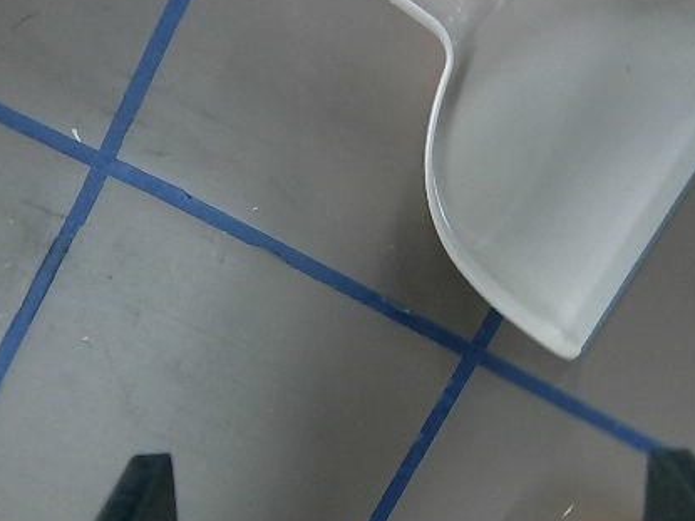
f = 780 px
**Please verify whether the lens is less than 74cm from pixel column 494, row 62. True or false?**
True.

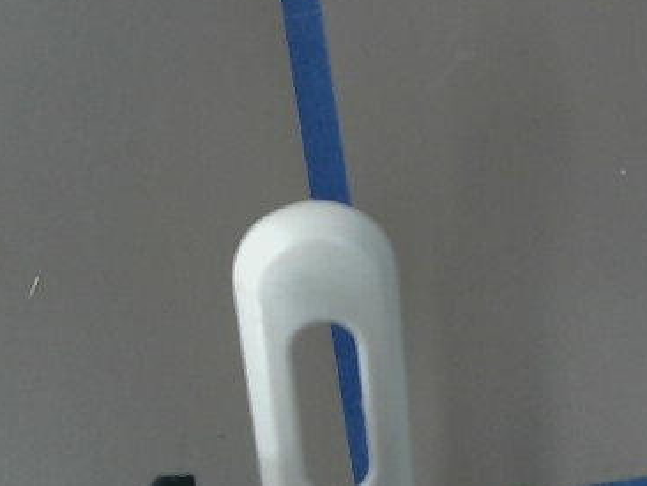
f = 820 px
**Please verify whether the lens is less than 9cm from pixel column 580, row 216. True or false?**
False.

